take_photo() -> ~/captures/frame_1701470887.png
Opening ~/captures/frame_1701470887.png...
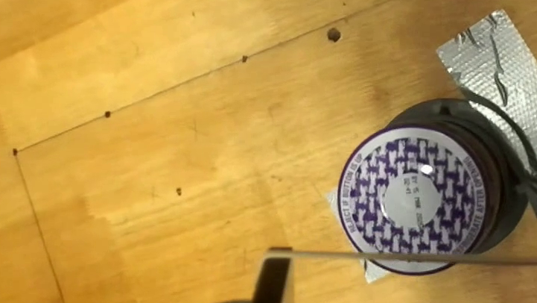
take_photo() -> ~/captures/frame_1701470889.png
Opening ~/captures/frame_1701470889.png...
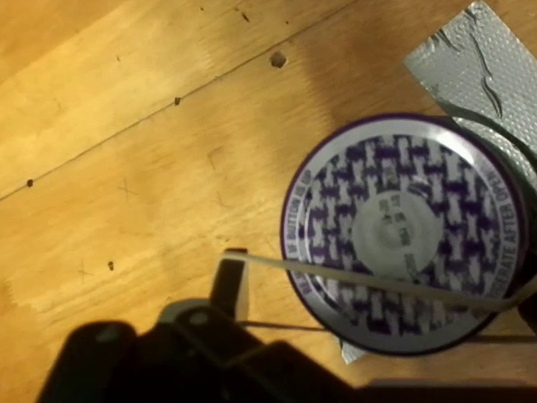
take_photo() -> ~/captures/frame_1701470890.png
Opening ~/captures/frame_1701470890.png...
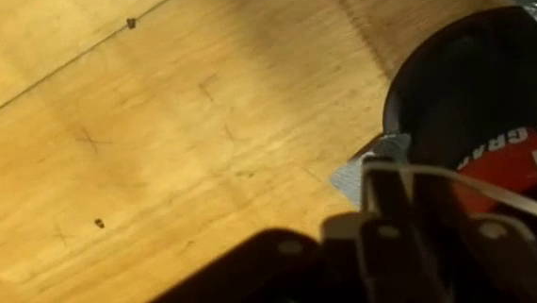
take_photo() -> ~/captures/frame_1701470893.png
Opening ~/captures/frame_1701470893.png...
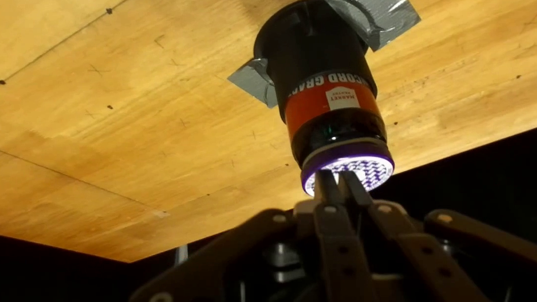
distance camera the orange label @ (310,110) 256 mm
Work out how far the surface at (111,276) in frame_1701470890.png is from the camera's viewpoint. 385 mm
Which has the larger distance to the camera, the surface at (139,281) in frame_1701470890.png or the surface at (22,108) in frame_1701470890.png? the surface at (139,281) in frame_1701470890.png
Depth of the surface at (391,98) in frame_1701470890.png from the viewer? 299 mm
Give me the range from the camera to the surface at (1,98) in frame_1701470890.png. 325 mm
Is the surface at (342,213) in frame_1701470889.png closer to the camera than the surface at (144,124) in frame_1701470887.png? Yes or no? yes
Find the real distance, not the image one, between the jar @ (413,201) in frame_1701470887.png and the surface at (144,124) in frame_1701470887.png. 279 mm
